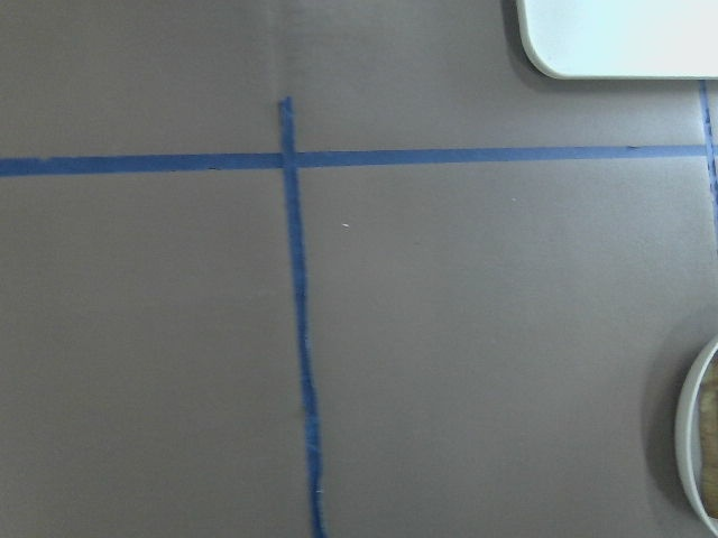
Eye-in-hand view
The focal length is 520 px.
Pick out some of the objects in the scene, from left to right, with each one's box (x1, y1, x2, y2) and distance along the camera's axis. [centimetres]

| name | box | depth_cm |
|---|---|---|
| white plastic tray | [517, 0, 718, 78] | 41.8 |
| white plastic tray | [675, 336, 718, 536] | 42.7 |

